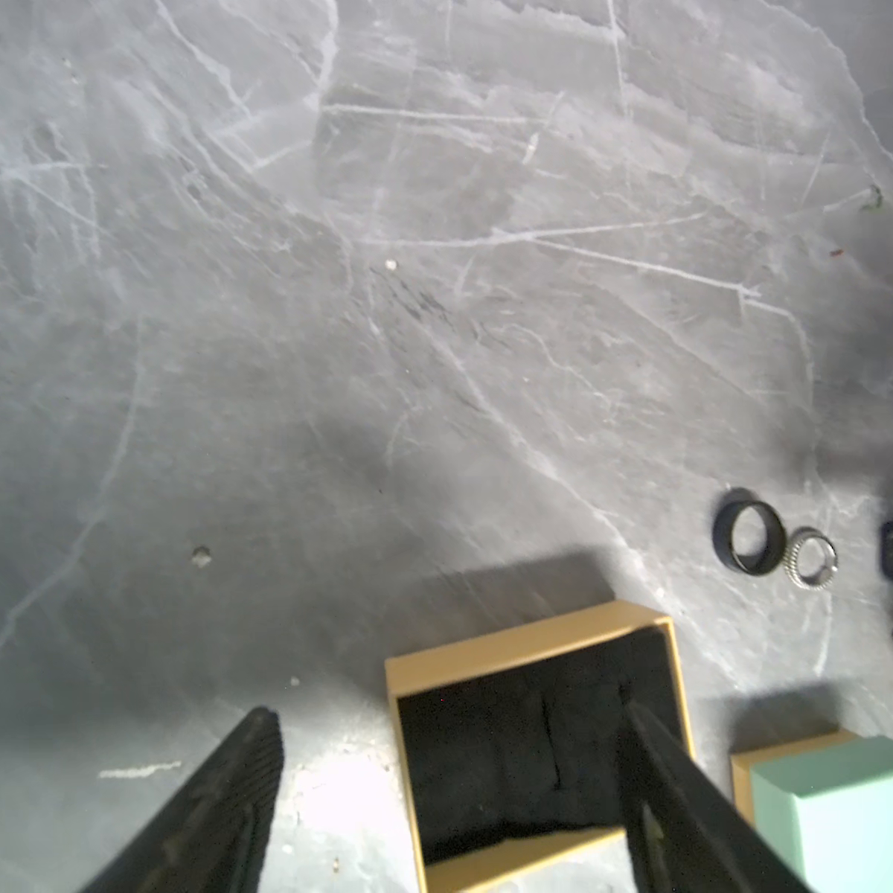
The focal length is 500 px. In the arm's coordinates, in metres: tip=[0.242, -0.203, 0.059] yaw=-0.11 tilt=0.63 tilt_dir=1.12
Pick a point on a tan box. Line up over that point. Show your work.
Tan box: at (508, 649)
Going straight down, the gripper lands at: (426, 674)
Gap right in the picture ≈ 0.023 m
Gap up in the picture ≈ 0.005 m
Picture right, in the arm's axes = (cos(yaw), sin(yaw)) = (cos(-0.11), sin(-0.11)) = (0.994, -0.110)
Picture up, in the arm's axes = (-sin(yaw), cos(yaw)) = (0.110, 0.994)
Move = gap right * picture right + gap up * picture up = 0.023 * (0.994, -0.110) + 0.005 * (0.110, 0.994) = (0.023, 0.002) m
Goal = tip + move = (0.242, -0.203) + (0.023, 0.002) = (0.265, -0.201) m
Length of the move = sqrt(0.023^2 + 0.002^2) = 0.023 m
Lined up before the move (within 0.02 m)? 0.023 >= 0.02, so no
